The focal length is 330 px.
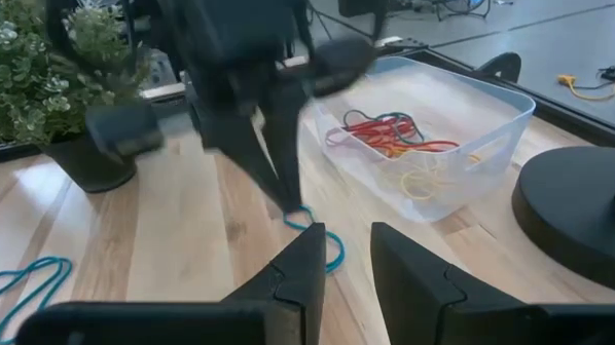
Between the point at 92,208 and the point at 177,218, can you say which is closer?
the point at 177,218

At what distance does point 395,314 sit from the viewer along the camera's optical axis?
0.082m

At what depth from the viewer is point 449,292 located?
0.062 m

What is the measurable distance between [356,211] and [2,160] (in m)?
0.518

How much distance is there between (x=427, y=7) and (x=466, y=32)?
1.089 m

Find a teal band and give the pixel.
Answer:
(341,254)

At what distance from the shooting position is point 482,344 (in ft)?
0.154

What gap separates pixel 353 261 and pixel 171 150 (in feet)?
1.013

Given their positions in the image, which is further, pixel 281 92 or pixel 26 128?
pixel 26 128

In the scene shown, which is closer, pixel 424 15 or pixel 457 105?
pixel 457 105

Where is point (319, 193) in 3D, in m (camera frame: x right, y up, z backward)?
(0.013, -0.022, -0.348)

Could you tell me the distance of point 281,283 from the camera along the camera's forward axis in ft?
0.215

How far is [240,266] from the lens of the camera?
285 millimetres

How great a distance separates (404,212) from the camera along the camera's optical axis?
12.13 inches

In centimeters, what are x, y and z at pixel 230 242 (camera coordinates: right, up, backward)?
(-7.0, -6.5, -30.8)

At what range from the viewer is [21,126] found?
0.284 meters

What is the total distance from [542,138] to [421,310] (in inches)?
15.86

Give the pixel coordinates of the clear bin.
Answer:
(480, 135)

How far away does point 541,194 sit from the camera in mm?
269
